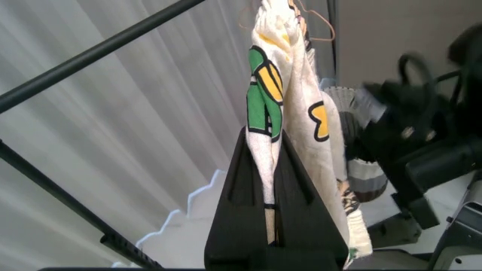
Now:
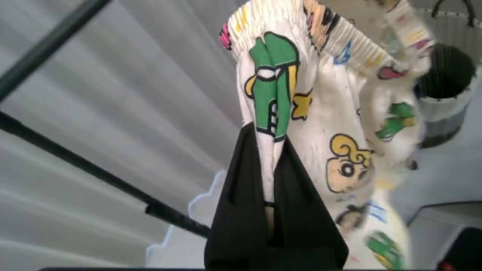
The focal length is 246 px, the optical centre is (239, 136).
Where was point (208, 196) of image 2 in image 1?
[159, 235]
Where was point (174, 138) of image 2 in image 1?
[134, 172]
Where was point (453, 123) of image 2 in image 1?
[379, 183]
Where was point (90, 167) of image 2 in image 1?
[57, 190]
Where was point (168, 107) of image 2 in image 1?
[133, 140]
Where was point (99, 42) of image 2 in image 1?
[77, 72]
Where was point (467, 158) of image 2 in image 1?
[390, 213]
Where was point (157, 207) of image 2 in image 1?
[114, 237]
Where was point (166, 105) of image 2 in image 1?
[131, 139]
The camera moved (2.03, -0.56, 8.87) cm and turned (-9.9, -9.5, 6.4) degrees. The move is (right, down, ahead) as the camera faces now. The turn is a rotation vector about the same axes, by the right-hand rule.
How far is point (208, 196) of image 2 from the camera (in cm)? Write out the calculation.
Same point in image 1: (159, 235)
Lens distortion: small
Without the rotation = (159, 235) rotated by (9.9, 9.5, -6.4) degrees = (213, 191)
Parallax in x = 213 − 208 = 5 px, too small to triangulate
Depth by eye ≈ 152.2 cm
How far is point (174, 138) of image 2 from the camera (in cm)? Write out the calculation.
Same point in image 1: (134, 172)
Lens distortion: small
Without the rotation = (134, 172) rotated by (9.9, 9.5, -6.4) degrees = (182, 137)
Parallax in x = 182 − 174 = 8 px, too small to triangulate
Depth by eye ≈ 130.2 cm
